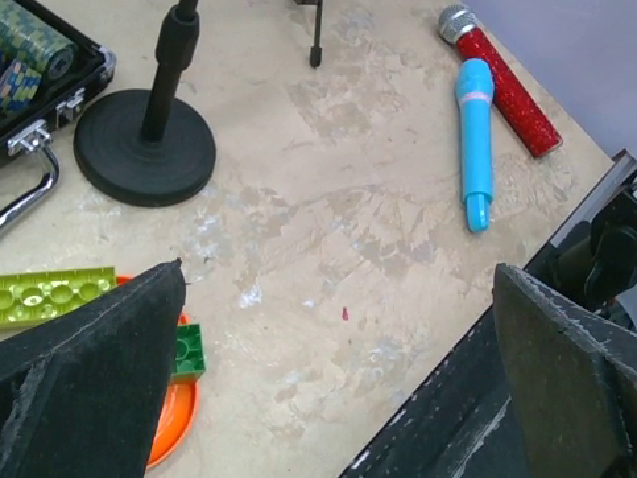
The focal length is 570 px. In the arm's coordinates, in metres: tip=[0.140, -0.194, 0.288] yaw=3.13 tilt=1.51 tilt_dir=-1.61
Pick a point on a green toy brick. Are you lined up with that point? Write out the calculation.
Green toy brick: pixel (190, 347)
Going straight down, the gripper lands at: (160, 472)
Gap right in the image: about -0.002 m
Gap up in the image: about 0.066 m
Image right, in the arm's axes = (cos(yaw), sin(yaw)) = (cos(3.13), sin(3.13)) = (-1.000, 0.012)
Image up, in the arm's axes = (-sin(yaw), cos(yaw)) = (-0.012, -1.000)
Move = gap right * image right + gap up * image up = -0.002 * (-1.000, 0.012) + 0.066 * (-0.012, -1.000) = (0.001, -0.066) m
New position = tip + move = (0.140, -0.194) + (0.001, -0.066) = (0.141, -0.260) m
Distance to move = sqrt(0.001^2 + (-0.066)^2) = 0.066 m
Lined up (within 0.02 m)? 0.066 >= 0.02, so no
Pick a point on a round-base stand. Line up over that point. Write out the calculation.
Round-base stand: pixel (148, 173)
Going straight down, the gripper lands at: (160, 472)
Gap right in the image: about -0.055 m
Gap up in the image: about 0.203 m
Image right, in the arm's axes = (cos(yaw), sin(yaw)) = (cos(3.13), sin(3.13)) = (-1.000, 0.012)
Image up, in the arm's axes = (-sin(yaw), cos(yaw)) = (-0.012, -1.000)
Move = gap right * image right + gap up * image up = -0.055 * (-1.000, 0.012) + 0.203 * (-0.012, -1.000) = (0.053, -0.204) m
New position = tip + move = (0.140, -0.194) + (0.053, -0.204) = (0.193, -0.398) m
Distance to move = sqrt(0.053^2 + (-0.204)^2) = 0.211 m
Lined up before the move (within 0.02 m)? 0.211 >= 0.02, so no
